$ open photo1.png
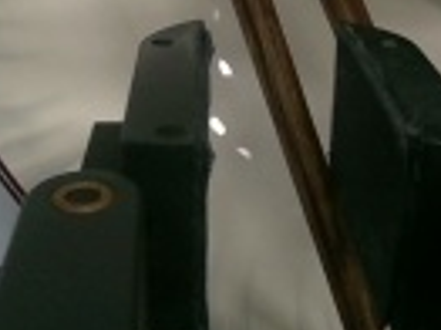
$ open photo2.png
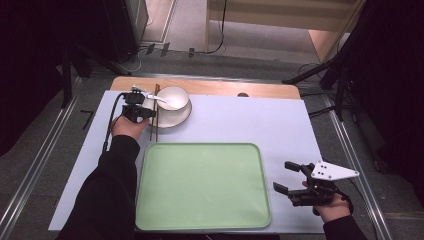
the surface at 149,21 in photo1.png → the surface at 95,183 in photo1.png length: 0.07 m
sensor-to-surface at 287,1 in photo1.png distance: 0.14 m
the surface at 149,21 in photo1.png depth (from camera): 0.14 m
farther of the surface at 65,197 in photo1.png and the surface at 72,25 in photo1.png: The surface at 72,25 in photo1.png
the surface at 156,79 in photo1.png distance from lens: 0.09 m
